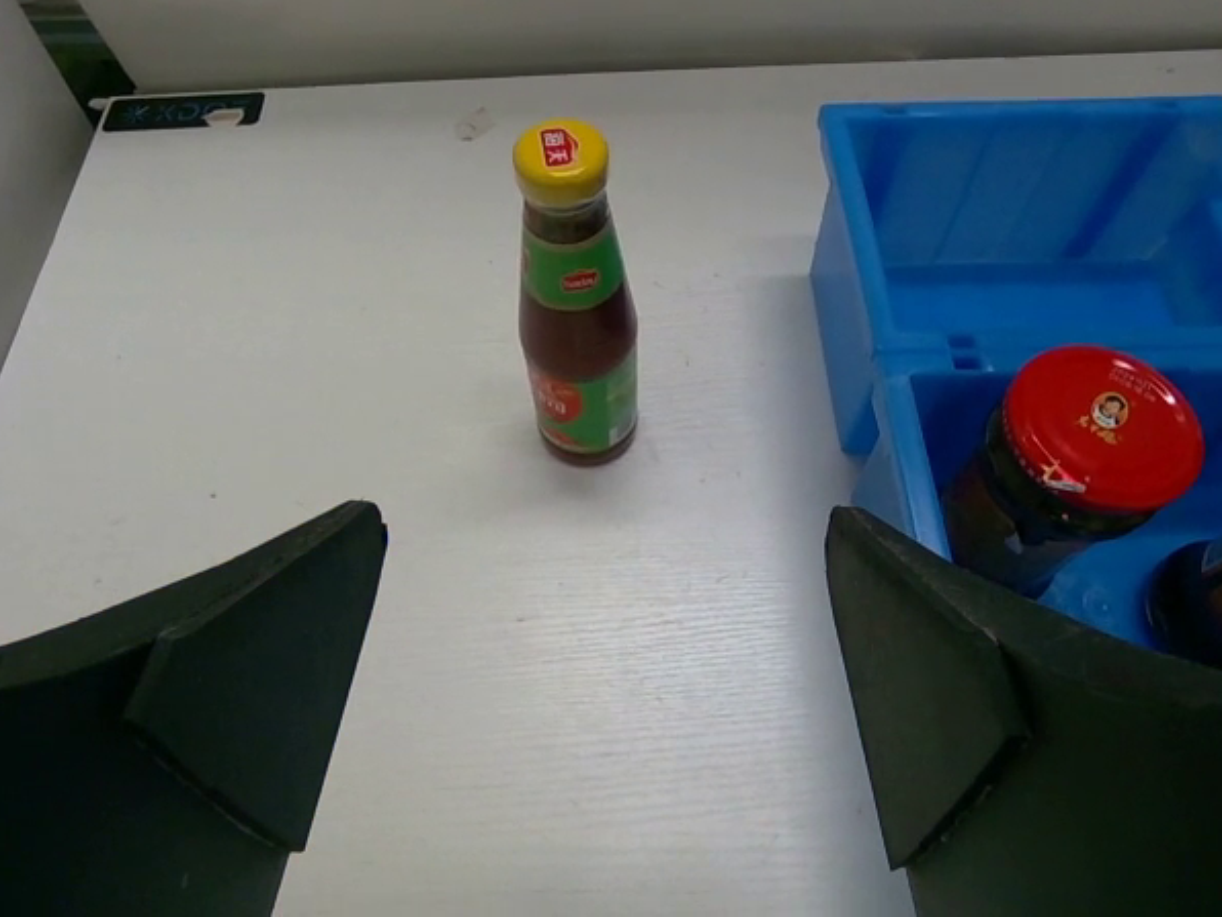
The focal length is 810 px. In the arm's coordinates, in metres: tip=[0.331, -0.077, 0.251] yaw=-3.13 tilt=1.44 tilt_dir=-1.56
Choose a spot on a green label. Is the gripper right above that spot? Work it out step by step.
Green label: at (587, 415)
Going straight down, the gripper lands at: (606, 759)
Error right in the picture ≈ -0.011 m
Error up in the picture ≈ 0.143 m
Picture right, in the arm's axes = (cos(yaw), sin(yaw)) = (cos(-3.13), sin(-3.13)) = (-1.000, -0.012)
Picture up, in the arm's axes = (-sin(yaw), cos(yaw)) = (0.012, -1.000)
Move = error right × picture right + error up × picture up = -0.011 × (-1.000, -0.012) + 0.143 × (0.012, -1.000) = (0.013, -0.143) m
Target = tip + move = (0.331, -0.077) + (0.013, -0.143) = (0.344, -0.220) m
Distance to move = √(0.013² + (-0.143)²) = 0.144 m
Lined up (within 0.02 m)? 0.144 ≥ 0.02, so no
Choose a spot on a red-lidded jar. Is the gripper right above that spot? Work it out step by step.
Red-lidded jar: at (1091, 444)
Going straight down, the gripper lands at: (606, 759)
Error right in the picture ≈ 0.164 m
Error up in the picture ≈ 0.077 m
Picture right, in the arm's axes = (cos(yaw), sin(yaw)) = (cos(-3.13), sin(-3.13)) = (-1.000, -0.012)
Picture up, in the arm's axes = (-sin(yaw), cos(yaw)) = (0.012, -1.000)
Move = error right × picture right + error up × picture up = 0.164 × (-1.000, -0.012) + 0.077 × (0.012, -1.000) = (-0.163, -0.079) m
Target = tip + move = (0.331, -0.077) + (-0.163, -0.079) = (0.168, -0.156) m
Distance to move = √((-0.163)² + (-0.079)²) = 0.181 m
Lined up (within 0.02 m)? 0.181 ≥ 0.02, so no
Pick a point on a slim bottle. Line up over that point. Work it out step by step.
Slim bottle: at (577, 310)
Going straight down, the gripper lands at: (606, 759)
Error right in the picture ≈ -0.014 m
Error up in the picture ≈ 0.144 m
Picture right, in the arm's axes = (cos(yaw), sin(yaw)) = (cos(-3.13), sin(-3.13)) = (-1.000, -0.012)
Picture up, in the arm's axes = (-sin(yaw), cos(yaw)) = (0.012, -1.000)
Move = error right × picture right + error up × picture up = -0.014 × (-1.000, -0.012) + 0.144 × (0.012, -1.000) = (0.016, -0.144) m
Target = tip + move = (0.331, -0.077) + (0.016, -0.144) = (0.347, -0.221) m
Distance to move = √(0.016² + (-0.144)²) = 0.145 m
Already lined up (within 0.02 m)? 0.145 ≥ 0.02, so no
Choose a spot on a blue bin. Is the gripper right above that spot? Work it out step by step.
Blue bin: at (993, 230)
Going straight down, the gripper lands at: (606, 759)
Error right in the picture ≈ 0.217 m
Error up in the picture ≈ 0.281 m
Picture right, in the arm's axes = (cos(yaw), sin(yaw)) = (cos(-3.13), sin(-3.13)) = (-1.000, -0.012)
Picture up, in the arm's axes = (-sin(yaw), cos(yaw)) = (0.012, -1.000)
Move = error right × picture right + error up × picture up = 0.217 × (-1.000, -0.012) + 0.281 × (0.012, -1.000) = (-0.214, -0.284) m
Target = tip + move = (0.331, -0.077) + (-0.214, -0.284) = (0.117, -0.361) m
Distance to move = √((-0.214)² + (-0.284)²) = 0.356 m
Lined up (within 0.02 m)? 0.356 ≥ 0.02, so no
